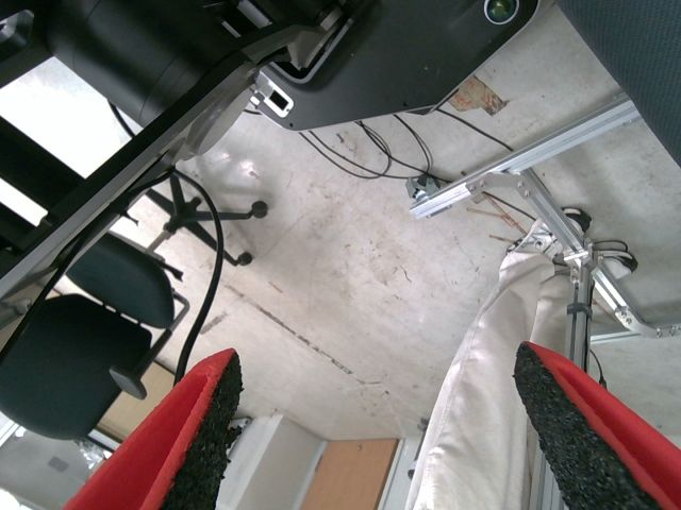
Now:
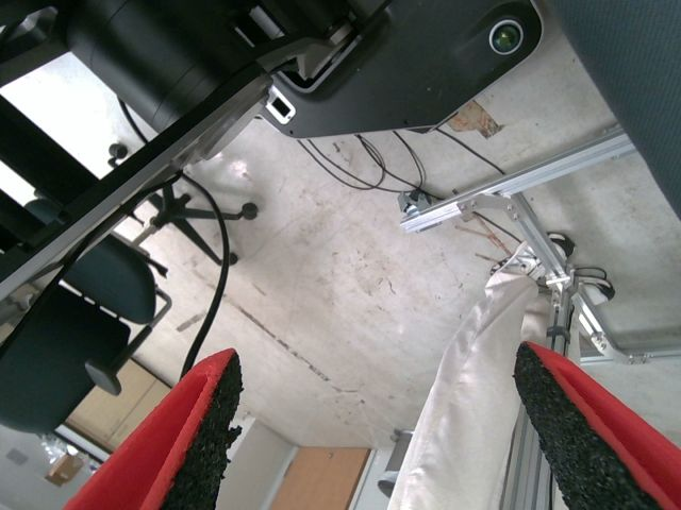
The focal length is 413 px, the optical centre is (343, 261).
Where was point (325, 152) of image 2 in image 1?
[328, 143]
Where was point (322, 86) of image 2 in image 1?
[318, 75]
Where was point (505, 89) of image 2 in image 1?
[508, 63]
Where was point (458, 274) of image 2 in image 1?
[473, 257]
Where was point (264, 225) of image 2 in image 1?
[275, 223]
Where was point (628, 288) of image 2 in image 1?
[651, 259]
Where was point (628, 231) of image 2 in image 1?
[647, 199]
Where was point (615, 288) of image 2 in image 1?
[638, 260]
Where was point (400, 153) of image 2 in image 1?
[405, 138]
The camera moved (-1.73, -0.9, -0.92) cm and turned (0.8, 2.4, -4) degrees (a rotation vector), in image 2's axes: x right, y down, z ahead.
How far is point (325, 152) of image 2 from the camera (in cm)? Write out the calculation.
In image 1: (328, 143)
Lens distortion: small
Without the rotation = (328, 143) rotated by (-0.8, -2.4, 4) degrees = (319, 148)
Shift in x = 319 - 325 = -6 px, too small to triangulate
Estimated depth ≈ 138.9 cm
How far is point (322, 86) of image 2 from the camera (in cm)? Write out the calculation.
In image 1: (318, 75)
Lens distortion: small
Without the rotation = (318, 75) rotated by (-0.8, -2.4, 4) degrees = (314, 80)
Shift in x = 314 - 322 = -8 px, too small to triangulate
Estimated depth ≈ 81.4 cm
